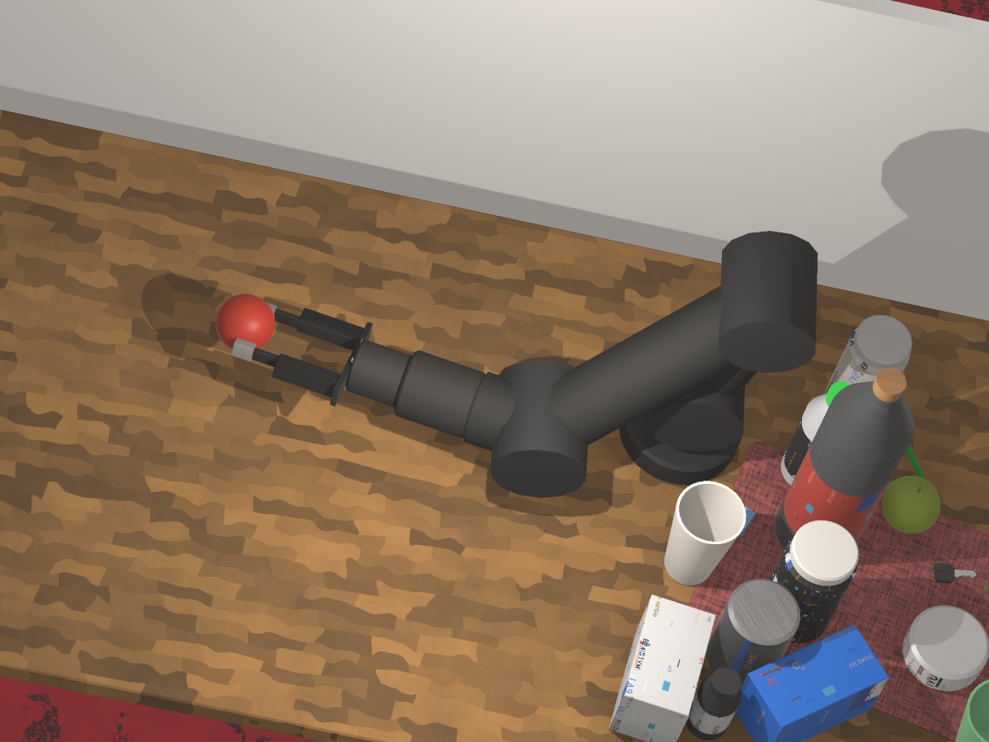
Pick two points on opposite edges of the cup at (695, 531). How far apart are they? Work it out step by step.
Actual size ≈ 6.4 cm
Opposite edges: (672, 526), (734, 541)
Apparent size = √((734 − 672)² + (541 − 526)²) = 64 px
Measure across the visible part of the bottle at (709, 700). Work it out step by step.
Actual size ≈ 4.2 cm
Opposite edges: (695, 693), (734, 713)
Apparent size = √((734 − 695)² + (713 − 693)²) = 44 px
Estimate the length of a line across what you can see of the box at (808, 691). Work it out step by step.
Actual size ≈ 14.9 cm
Opposite edges: (742, 722), (877, 660)
Apparent size = √((877 − 742)² + (722 − 660)²) = 149 px
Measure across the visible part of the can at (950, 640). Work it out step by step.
Actual size ≈ 8.8 cm
Opposite edges: (924, 683), (967, 613)
Apparent size = √((967 − 924)² + (683 − 613)²) = 82 px
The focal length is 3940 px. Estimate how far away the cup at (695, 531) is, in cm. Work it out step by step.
Distance from the camera = focal length × actual size / apparent size = 3940 × 6.4 / 64 = 394.0 cm
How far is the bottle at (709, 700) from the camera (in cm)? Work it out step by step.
Distance from the camera = focal length × actual size / apparent size = 3940 × 4.2 / 44 = 376.1 cm
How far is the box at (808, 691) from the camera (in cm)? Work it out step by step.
Distance from the camera = focal length × actual size / apparent size = 3940 × 14.9 / 149 = 394.0 cm
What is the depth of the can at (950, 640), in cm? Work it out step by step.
Distance from the camera = focal length × actual size / apparent size = 3940 × 8.8 / 82 = 422.8 cm
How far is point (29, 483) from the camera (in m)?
3.982
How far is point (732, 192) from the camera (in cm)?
430.5
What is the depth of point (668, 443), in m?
4.057
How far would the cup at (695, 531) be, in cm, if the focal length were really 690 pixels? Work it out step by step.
Distance from the camera = focal length × actual size / apparent size = 690 × 6.4 / 64 = 69.0 cm
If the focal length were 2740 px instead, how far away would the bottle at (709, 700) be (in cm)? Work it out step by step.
Distance from the camera = focal length × actual size / apparent size = 2740 × 4.2 / 44 = 261.5 cm
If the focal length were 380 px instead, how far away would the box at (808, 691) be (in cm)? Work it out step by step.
Distance from the camera = focal length × actual size / apparent size = 380 × 14.9 / 149 = 38.0 cm
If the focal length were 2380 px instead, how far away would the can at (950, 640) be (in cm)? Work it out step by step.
Distance from the camera = focal length × actual size / apparent size = 2380 × 8.8 / 82 = 255.4 cm
